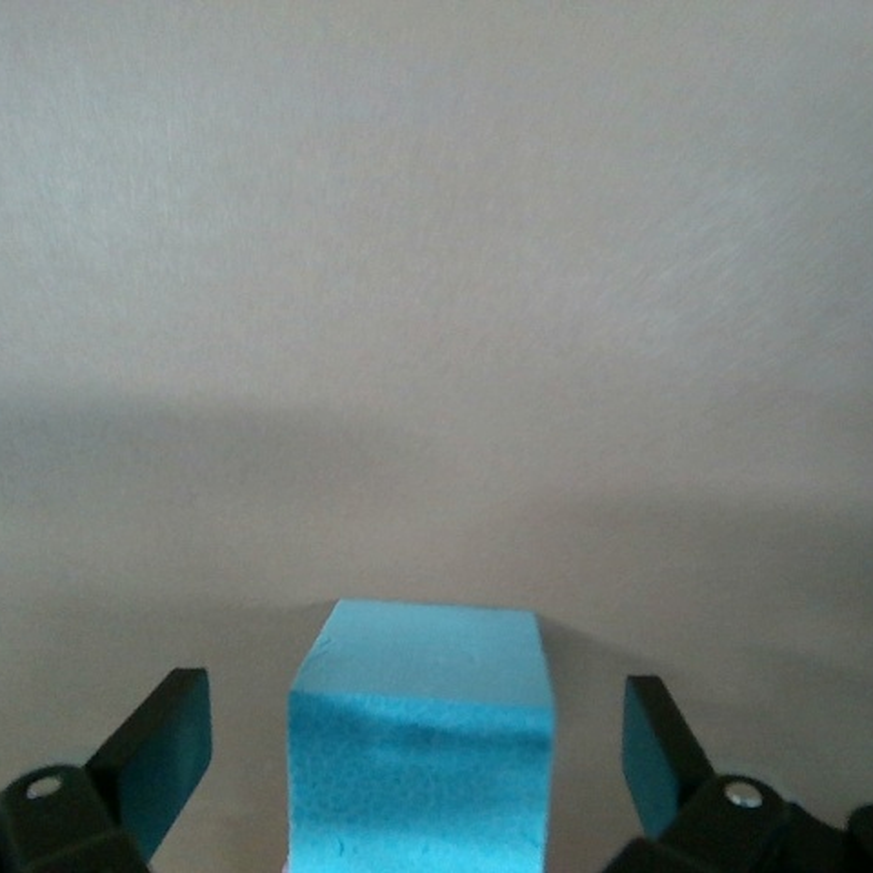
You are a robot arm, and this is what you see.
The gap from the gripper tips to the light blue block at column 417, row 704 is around 1.7 cm.
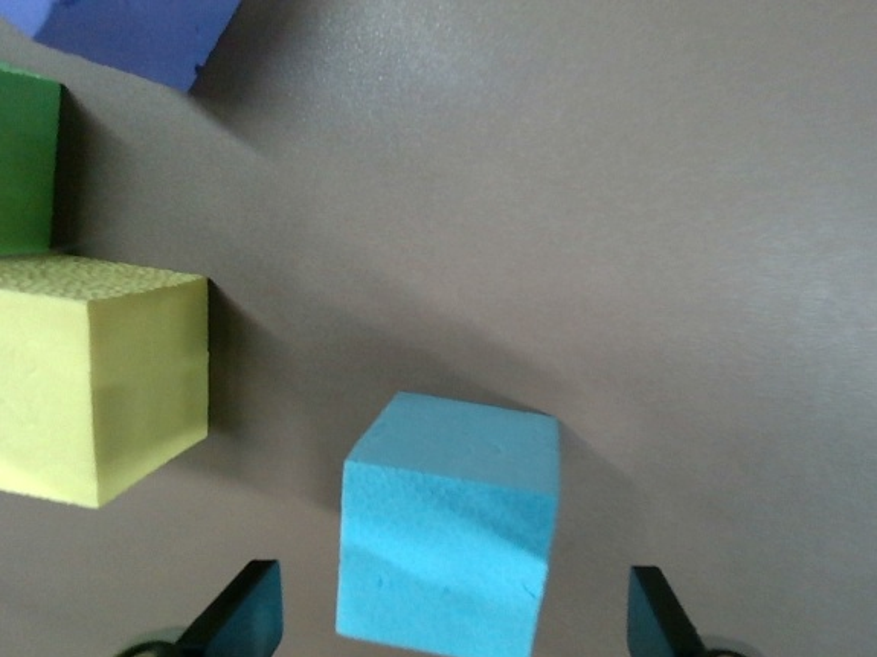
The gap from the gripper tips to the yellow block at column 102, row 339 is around 12.3 cm.
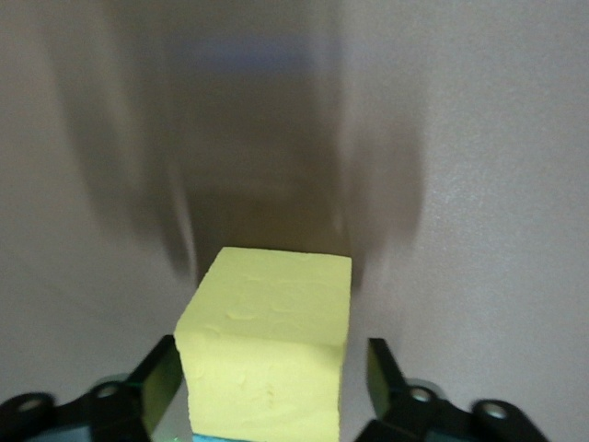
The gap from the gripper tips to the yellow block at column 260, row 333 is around 5.1 cm.
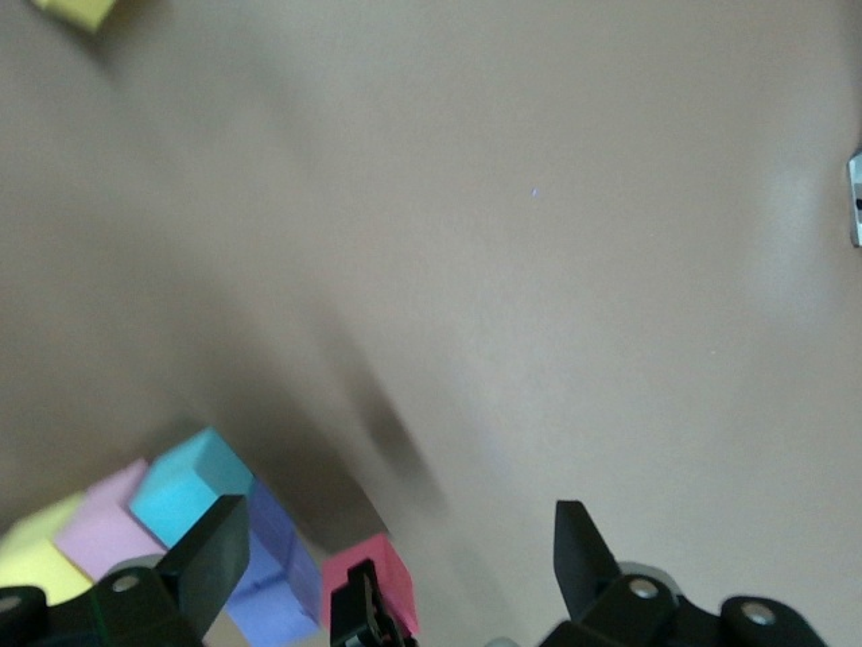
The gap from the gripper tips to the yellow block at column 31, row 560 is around 38.4 cm.
